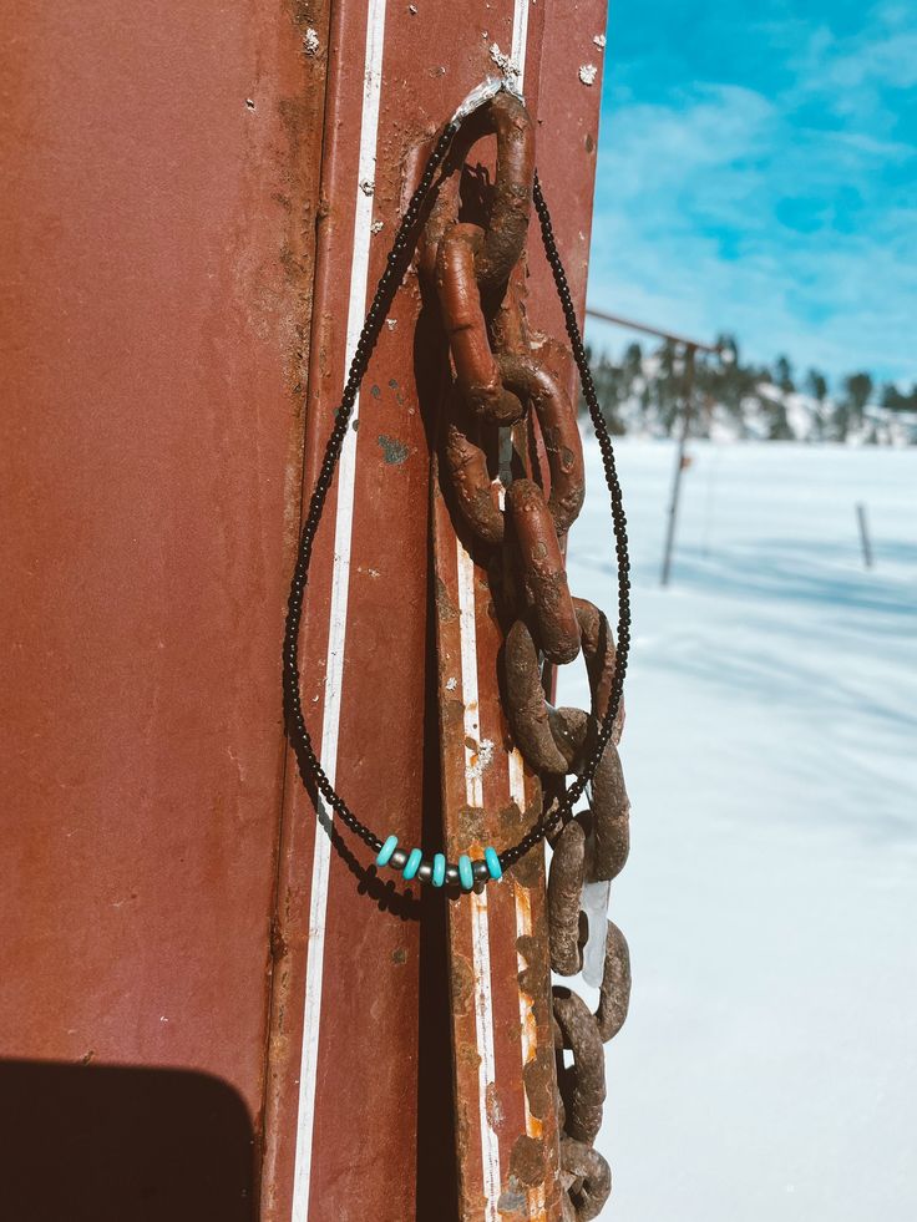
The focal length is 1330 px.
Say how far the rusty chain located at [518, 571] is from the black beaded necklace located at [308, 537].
52 mm
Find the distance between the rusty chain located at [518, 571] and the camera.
324 mm
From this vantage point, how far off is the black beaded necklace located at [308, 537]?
319 mm
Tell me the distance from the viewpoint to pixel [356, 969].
344 mm
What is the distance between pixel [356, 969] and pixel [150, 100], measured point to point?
217 mm
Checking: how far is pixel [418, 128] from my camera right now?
324 mm
